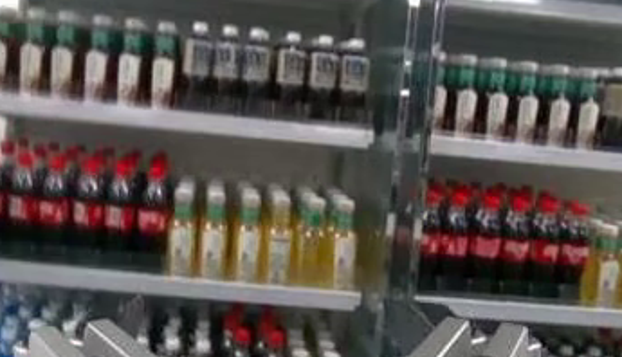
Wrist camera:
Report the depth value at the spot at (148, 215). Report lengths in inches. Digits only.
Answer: 49.4
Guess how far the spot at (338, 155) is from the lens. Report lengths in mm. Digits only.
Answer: 1618
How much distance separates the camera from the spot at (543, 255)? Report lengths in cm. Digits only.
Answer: 142.7
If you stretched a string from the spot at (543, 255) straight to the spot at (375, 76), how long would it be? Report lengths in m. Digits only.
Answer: 0.556
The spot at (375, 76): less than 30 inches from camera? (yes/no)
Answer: No.
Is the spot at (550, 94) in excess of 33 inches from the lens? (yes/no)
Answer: Yes.
